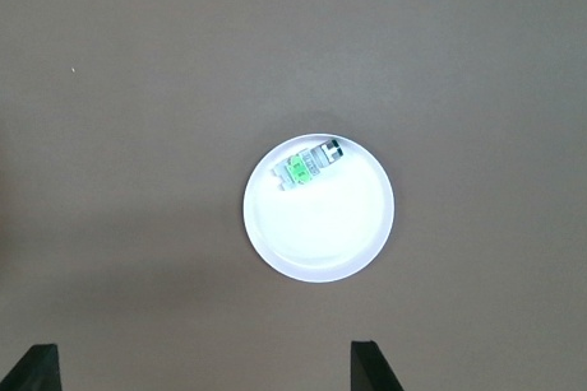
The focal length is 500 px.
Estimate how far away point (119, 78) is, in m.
0.62
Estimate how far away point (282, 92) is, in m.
0.61
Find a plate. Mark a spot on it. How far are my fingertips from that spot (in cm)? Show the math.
Where the fingertips would meet: at (205, 352), depth ≈ 16.4 cm
Plate: at (320, 231), depth ≈ 62.1 cm
Forward = object depth - fingertip depth = 62.1 - 16.4 = 45.7 cm
Right of the fingertips ≈ 11.5 cm
Down from the fingertips ≈ 1.4 cm
Straight-line distance = sqrt(forward^2 + right^2 + down^2) = sqrt(45.7^2 + 11.5^2 + 1.4^2) = 47.1 cm
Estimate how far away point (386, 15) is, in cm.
60.0
